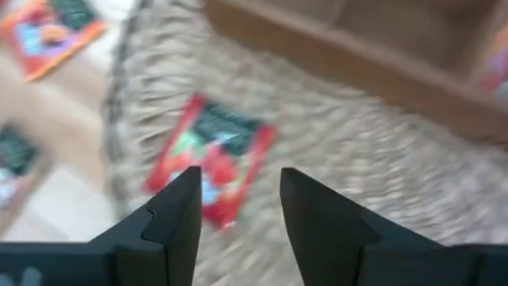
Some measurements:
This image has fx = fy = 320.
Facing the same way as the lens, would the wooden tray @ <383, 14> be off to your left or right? right
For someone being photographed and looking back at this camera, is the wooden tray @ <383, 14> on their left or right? left
